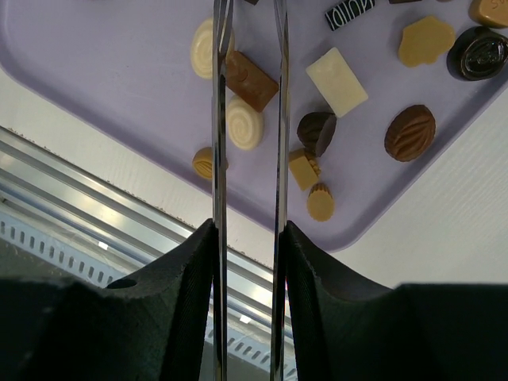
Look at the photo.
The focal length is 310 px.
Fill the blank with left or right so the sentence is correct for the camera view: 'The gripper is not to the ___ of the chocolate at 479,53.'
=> right
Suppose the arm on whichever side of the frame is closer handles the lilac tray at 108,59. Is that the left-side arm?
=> yes
